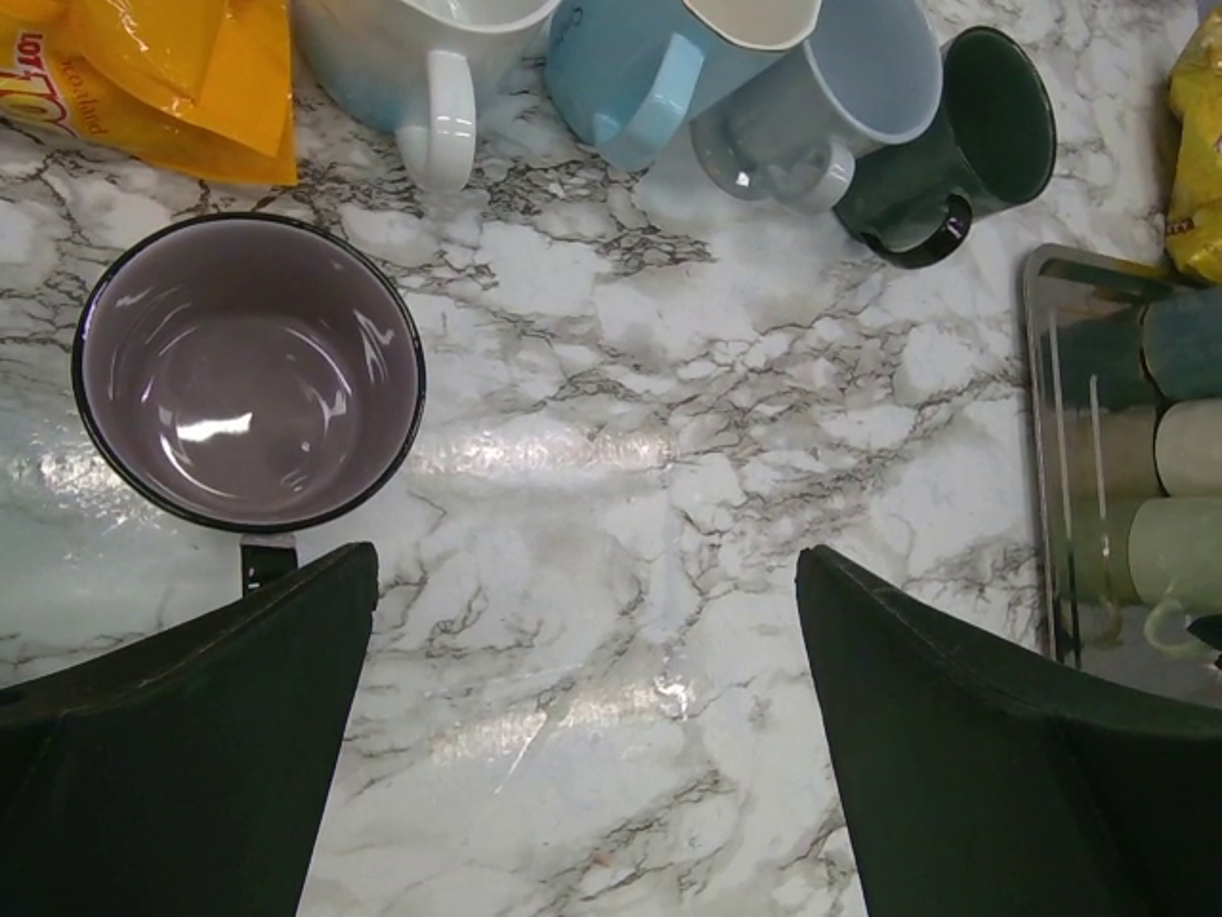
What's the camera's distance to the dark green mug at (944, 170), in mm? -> approximately 365 mm
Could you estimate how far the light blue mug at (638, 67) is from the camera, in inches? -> approximately 11.1 in
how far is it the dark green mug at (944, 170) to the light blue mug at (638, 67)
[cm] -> approximately 17.4 cm
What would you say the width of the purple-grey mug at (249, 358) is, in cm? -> approximately 8.8 cm
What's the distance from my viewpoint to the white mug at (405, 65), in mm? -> approximately 257 mm
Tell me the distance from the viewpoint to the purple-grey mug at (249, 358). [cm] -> approximately 27.6 cm
